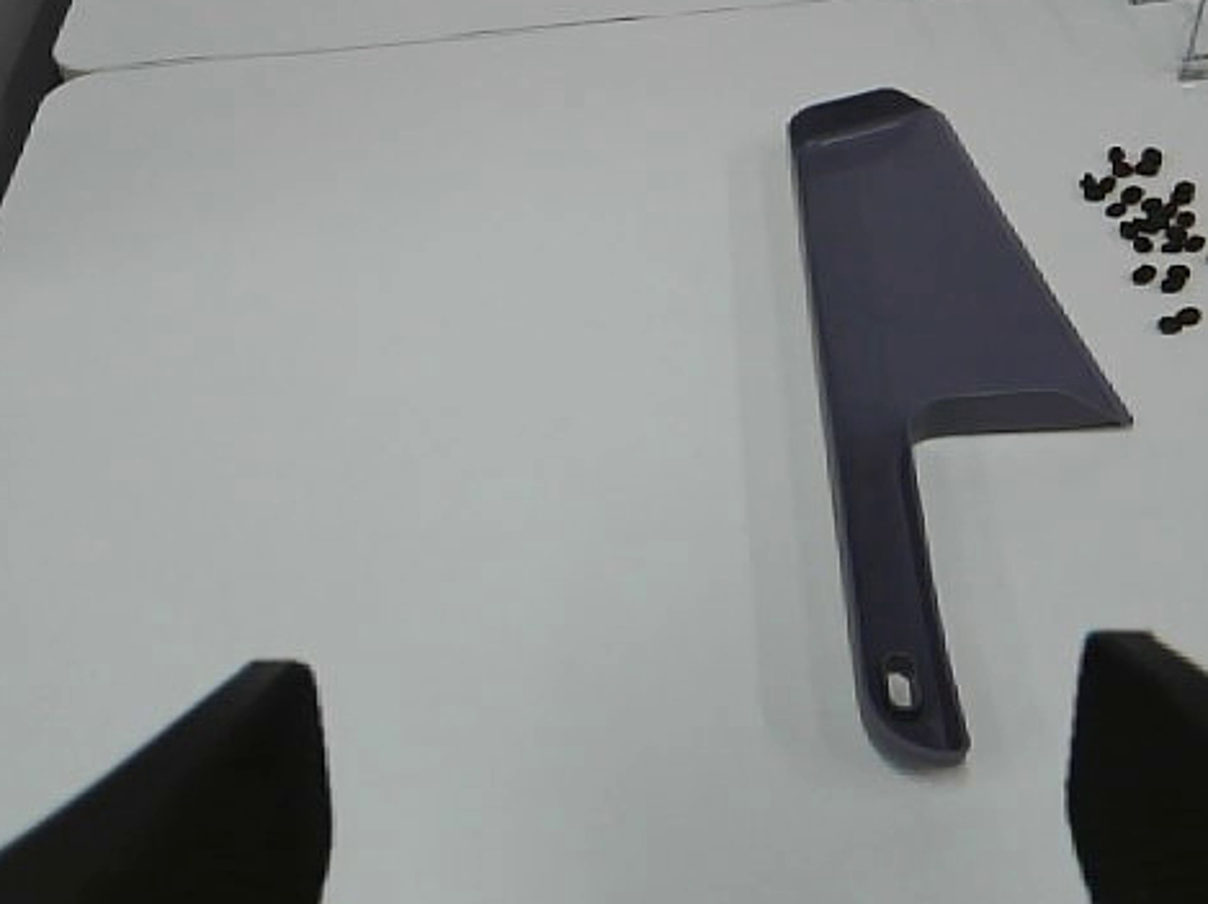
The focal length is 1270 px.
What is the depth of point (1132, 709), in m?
0.105
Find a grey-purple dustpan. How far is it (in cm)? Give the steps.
Pixel: (923, 359)
Edges: (824, 440), (1121, 402)
Apparent span = √((1121 − 824)² + (440 − 402)²) = 299 px
True span ≈ 10.8 cm
Depth = focal length × true span / apparent span = 1270 × 10.8 / 299 = 45.9 cm
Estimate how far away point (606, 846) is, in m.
0.360
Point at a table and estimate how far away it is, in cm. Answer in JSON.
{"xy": [83, 305], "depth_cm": 51.4}
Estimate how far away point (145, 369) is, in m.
0.490
